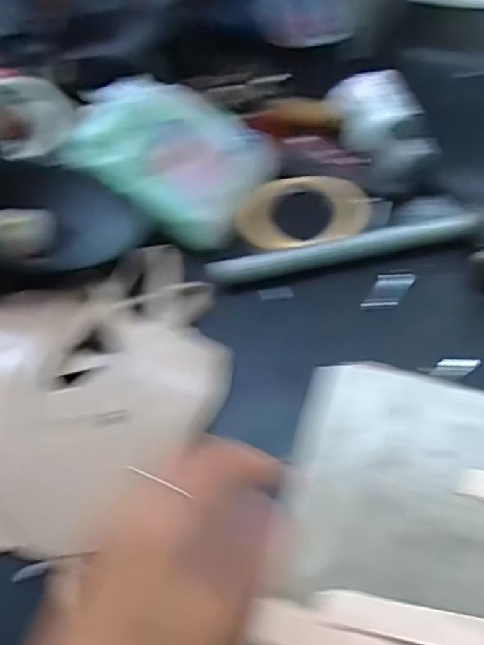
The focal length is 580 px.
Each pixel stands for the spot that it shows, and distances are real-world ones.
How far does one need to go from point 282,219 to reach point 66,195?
199 mm

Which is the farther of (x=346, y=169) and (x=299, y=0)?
(x=346, y=169)

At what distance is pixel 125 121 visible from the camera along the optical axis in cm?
47.1

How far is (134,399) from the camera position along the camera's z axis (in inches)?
15.37

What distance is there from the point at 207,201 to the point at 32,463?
0.241 metres

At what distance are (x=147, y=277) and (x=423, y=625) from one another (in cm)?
31.5

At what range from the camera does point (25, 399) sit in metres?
0.400

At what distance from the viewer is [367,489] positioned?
1.092 ft

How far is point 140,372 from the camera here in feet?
1.329

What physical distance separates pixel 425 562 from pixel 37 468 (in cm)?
24.6

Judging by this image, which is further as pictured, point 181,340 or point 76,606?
point 181,340

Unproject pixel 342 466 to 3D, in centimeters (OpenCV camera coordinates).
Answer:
(6.1, 8.7, 34.2)

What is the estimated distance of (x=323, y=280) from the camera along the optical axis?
1.529 ft

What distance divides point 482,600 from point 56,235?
1.399ft

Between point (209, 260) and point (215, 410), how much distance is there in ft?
0.429

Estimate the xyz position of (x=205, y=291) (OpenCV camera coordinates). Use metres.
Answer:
(-0.028, -0.025, 0.459)

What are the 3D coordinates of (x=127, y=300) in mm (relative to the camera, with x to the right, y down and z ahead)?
(-89, -17, 455)

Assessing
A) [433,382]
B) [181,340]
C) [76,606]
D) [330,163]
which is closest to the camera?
[76,606]

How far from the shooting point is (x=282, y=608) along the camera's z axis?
0.919ft

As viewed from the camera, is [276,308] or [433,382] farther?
[276,308]

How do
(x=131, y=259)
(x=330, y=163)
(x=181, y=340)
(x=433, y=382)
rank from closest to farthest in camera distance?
(x=433, y=382), (x=181, y=340), (x=131, y=259), (x=330, y=163)

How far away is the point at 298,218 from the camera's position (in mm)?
512

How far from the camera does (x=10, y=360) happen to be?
41.9 cm
